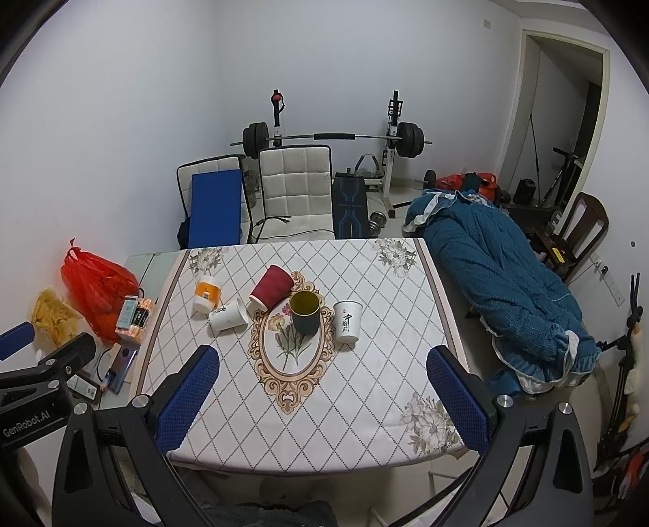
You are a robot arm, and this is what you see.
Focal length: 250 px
Give the 3D distance separating the red cup @ (271,287) and the blue quilt @ (498,284). [centimeters]
114.1

Using depth, how far is the white printed cup @ (347,321) from the orange-and-white cup @ (206,295) in centimeters?
37.1

distance from camera to the orange-and-white cup @ (206,295) in centimeters?
61.2

Distance from the point at (366,395) to the point at (406,163) in centimeters?
238.5

How far is the point at (269,481) from me, looking through this camera in centimeters?
80.8

